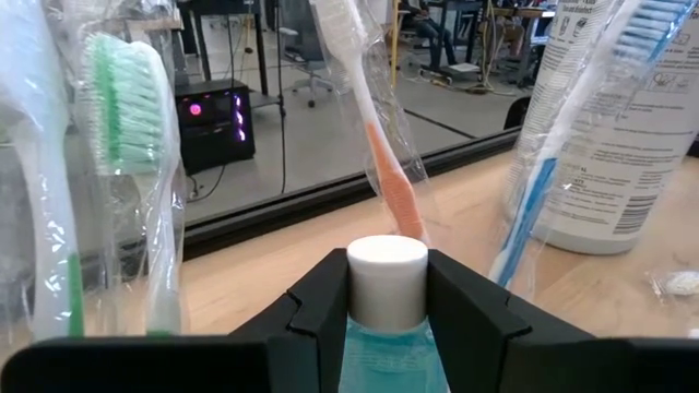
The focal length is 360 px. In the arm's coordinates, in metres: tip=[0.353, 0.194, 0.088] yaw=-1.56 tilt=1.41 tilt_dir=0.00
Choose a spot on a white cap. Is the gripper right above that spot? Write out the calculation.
White cap: pixel (387, 257)
Going straight down, the gripper lands at: (385, 261)
Offset right in the image ≈ -0.001 m
Offset up in the image ≈ -0.011 m
Image right, in the arm's axes = (cos(yaw), sin(yaw)) = (cos(-1.56), sin(-1.56)) = (0.011, -1.000)
Image up, in the arm's axes = (-sin(yaw), cos(yaw)) = (1.000, 0.011)
Move = offset right × image right + offset up × image up = -0.001 × (0.011, -1.000) + (-0.011) × (1.000, 0.011) = (-0.011, 0.001) m
Goal = tip + move = (0.353, 0.194) + (-0.011, 0.001) = (0.342, 0.195) m
Distance to move = √((-0.011)² + 0.001²) = 0.011 m
Lined up (within 0.02 m)? 0.011 < 0.02, so yes
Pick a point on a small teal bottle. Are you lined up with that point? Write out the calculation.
Small teal bottle: pixel (391, 364)
Going straight down, the gripper lands at: (385, 261)
Offset right in the image ≈ 0.003 m
Offset up in the image ≈ -0.019 m
Image right, in the arm's axes = (cos(yaw), sin(yaw)) = (cos(-1.56), sin(-1.56)) = (0.011, -1.000)
Image up, in the arm's axes = (-sin(yaw), cos(yaw)) = (1.000, 0.011)
Move = offset right × image right + offset up × image up = 0.003 × (0.011, -1.000) + (-0.019) × (1.000, 0.011) = (-0.019, -0.003) m
Goal = tip + move = (0.353, 0.194) + (-0.019, -0.003) = (0.334, 0.191) m
Distance to move = √((-0.019)² + (-0.003)²) = 0.019 m
Lined up (within 0.02 m)? 0.019 < 0.02, so yes
